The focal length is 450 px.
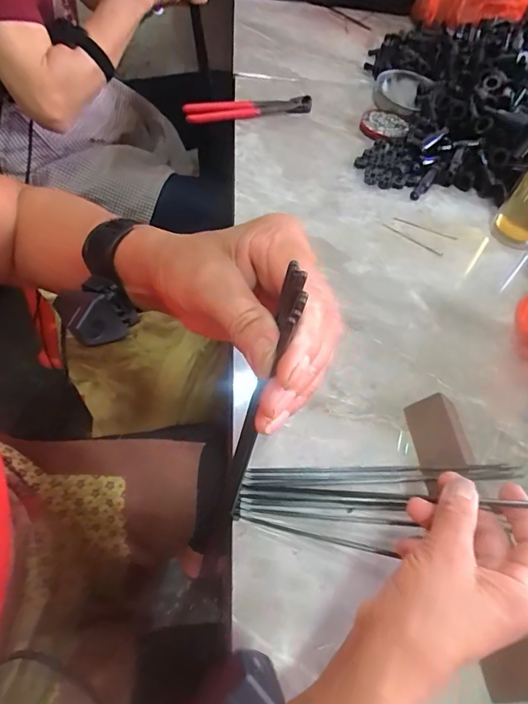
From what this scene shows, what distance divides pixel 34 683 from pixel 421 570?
360 millimetres

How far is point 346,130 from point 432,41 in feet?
1.01

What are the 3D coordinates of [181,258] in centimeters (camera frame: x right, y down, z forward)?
(-4.4, -5.0, 24.0)

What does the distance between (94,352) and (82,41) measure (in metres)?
0.47

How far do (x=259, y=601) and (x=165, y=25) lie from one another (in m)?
1.53

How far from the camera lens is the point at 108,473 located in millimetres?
520

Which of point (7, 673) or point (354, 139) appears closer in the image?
point (7, 673)

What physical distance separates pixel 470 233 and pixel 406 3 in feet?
2.30

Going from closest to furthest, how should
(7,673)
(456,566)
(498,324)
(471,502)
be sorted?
(456,566)
(471,502)
(7,673)
(498,324)

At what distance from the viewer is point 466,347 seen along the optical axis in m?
0.48

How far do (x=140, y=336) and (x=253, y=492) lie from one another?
478 mm

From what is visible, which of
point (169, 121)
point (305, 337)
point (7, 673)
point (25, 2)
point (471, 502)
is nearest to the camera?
point (305, 337)

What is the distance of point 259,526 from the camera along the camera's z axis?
347 mm

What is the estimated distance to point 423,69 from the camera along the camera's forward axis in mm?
806

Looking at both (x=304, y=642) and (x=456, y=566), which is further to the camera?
(x=304, y=642)

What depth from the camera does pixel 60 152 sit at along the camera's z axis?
82.2 cm

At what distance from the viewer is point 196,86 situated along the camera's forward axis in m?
1.03

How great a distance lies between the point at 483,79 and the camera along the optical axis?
67.8cm

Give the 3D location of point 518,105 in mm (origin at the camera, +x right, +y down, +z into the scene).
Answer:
(375, -363, 659)

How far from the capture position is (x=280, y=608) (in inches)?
12.44

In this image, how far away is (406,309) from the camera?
1.632 ft

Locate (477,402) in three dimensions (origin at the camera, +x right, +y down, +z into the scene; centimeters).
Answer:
(20.8, 4.9, 43.8)
